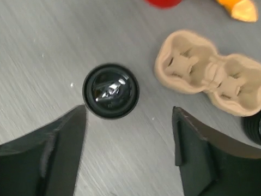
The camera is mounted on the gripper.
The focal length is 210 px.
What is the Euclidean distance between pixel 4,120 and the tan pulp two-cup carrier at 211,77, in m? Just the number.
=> 0.39
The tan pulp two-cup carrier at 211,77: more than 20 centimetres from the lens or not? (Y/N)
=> Y
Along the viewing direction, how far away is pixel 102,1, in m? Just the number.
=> 0.43
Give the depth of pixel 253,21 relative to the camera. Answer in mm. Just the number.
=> 465
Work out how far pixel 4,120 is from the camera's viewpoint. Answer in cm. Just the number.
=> 40
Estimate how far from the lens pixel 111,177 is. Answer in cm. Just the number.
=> 42
